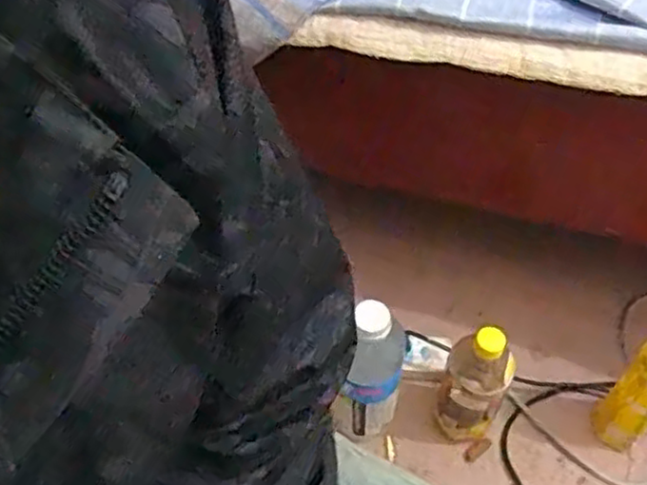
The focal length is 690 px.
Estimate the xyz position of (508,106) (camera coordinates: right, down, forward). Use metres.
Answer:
(0.175, -0.129, 0.664)

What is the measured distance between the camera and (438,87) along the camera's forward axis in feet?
2.218

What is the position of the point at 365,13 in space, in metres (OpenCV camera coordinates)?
(0.040, -0.220, 0.667)

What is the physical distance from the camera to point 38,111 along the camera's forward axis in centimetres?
13.9

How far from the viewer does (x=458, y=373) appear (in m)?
0.743

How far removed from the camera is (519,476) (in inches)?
32.60

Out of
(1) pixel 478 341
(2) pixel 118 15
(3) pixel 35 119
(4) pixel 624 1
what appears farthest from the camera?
(1) pixel 478 341

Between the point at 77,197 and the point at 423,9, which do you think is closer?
the point at 77,197

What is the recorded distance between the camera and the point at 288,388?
338 mm

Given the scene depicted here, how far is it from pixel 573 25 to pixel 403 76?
0.157 m

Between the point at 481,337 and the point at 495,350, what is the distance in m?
0.019

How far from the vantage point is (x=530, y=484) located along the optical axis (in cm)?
82.3

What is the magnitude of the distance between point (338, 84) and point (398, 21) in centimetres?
9.0

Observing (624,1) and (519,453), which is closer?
(624,1)

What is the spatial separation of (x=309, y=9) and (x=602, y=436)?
1.968 feet

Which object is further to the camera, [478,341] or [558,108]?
[478,341]

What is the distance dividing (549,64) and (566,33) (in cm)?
3.1

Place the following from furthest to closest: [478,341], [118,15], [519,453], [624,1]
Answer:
[519,453]
[478,341]
[624,1]
[118,15]

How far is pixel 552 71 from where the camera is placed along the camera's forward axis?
24.97 inches

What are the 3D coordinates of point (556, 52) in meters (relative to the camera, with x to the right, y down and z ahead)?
(0.209, -0.171, 0.632)

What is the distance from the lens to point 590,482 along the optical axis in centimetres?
82.5

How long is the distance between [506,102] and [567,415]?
418 mm

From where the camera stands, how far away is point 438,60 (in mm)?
662
